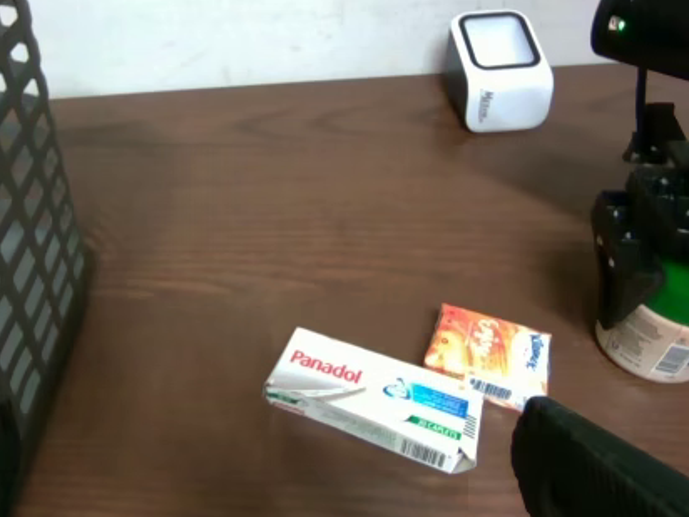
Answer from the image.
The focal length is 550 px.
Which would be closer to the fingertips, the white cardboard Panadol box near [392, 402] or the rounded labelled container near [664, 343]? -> The white cardboard Panadol box is nearer.
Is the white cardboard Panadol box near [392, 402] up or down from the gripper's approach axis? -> Move down.
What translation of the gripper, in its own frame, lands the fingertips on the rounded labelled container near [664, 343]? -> It's 24.0 cm right, 12.9 cm down and 19.1 cm forward in the gripper's frame.
